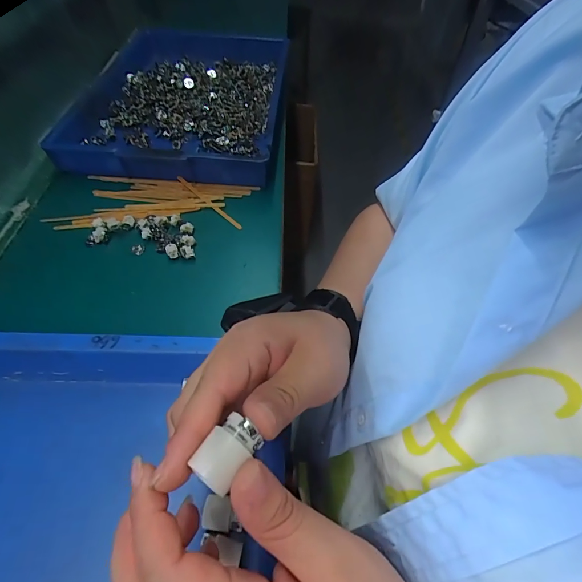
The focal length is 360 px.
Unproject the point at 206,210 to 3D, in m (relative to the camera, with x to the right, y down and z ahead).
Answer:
(-0.105, -0.101, 0.444)

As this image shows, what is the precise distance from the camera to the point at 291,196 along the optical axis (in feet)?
4.288

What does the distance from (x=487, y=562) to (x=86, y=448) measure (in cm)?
27.6

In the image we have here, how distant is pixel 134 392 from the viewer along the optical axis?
0.301 m

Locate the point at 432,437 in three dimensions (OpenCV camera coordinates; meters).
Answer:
(0.067, 0.069, 0.167)

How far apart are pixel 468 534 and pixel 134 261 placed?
14.83 inches

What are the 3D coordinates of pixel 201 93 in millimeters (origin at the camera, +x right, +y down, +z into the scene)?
(-150, -332, 599)

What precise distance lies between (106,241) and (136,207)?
2.43 inches

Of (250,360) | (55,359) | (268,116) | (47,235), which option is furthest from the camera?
(268,116)

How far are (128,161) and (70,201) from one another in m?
0.088

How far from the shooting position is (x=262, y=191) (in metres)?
0.478

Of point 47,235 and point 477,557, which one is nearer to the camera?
point 477,557

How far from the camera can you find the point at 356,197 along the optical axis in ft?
5.055

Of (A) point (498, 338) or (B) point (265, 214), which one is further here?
(B) point (265, 214)

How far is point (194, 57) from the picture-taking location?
0.720 meters

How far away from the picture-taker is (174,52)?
0.731 metres

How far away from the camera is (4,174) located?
49.40 inches

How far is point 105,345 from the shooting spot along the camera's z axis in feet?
0.936

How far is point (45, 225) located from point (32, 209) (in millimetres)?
34

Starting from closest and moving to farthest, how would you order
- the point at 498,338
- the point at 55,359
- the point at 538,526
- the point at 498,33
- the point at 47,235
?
the point at 538,526 < the point at 498,338 < the point at 55,359 < the point at 47,235 < the point at 498,33

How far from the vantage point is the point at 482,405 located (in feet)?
0.524

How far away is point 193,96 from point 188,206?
259 millimetres

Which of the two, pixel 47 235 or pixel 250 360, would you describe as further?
pixel 47 235
